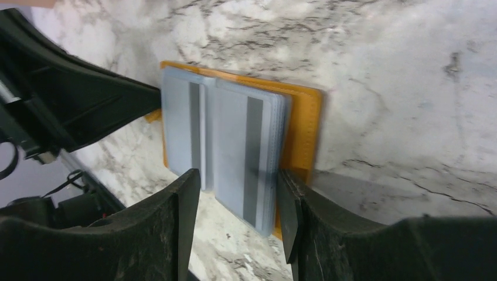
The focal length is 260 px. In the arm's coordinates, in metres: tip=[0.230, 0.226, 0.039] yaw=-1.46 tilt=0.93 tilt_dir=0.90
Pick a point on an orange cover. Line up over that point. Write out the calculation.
Orange cover: at (299, 149)
Spot straight below the gripper: (253, 167)
Error right in the image: about 0.025 m
Error up in the image: about 0.014 m
Image right, in the arm's axes = (cos(yaw), sin(yaw)) = (cos(-1.46), sin(-1.46)) = (0.111, -0.994)
Image up, in the arm's axes = (-sin(yaw), cos(yaw)) = (0.994, 0.111)
Move = error right * image right + error up * image up = 0.025 * (0.111, -0.994) + 0.014 * (0.994, 0.111) = (0.017, -0.023) m
Goal = tip + move = (0.230, 0.226) + (0.017, -0.023) = (0.247, 0.203) m
Distance to move = sqrt(0.017^2 + (-0.023)^2) = 0.029 m
Lined up already (within 0.02 m)? 0.029 >= 0.02, so no
